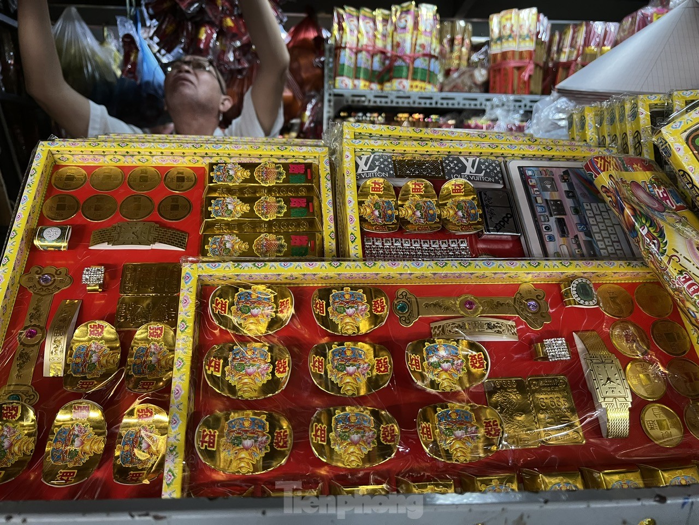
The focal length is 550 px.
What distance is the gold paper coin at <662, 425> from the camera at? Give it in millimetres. 575 mm
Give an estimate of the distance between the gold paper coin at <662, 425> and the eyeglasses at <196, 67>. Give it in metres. 1.057 m
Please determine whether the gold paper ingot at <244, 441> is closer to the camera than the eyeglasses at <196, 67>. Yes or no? yes
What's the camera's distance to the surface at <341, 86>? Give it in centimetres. 127.8 cm
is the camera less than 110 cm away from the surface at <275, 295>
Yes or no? yes
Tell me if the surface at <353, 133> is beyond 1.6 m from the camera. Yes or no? no
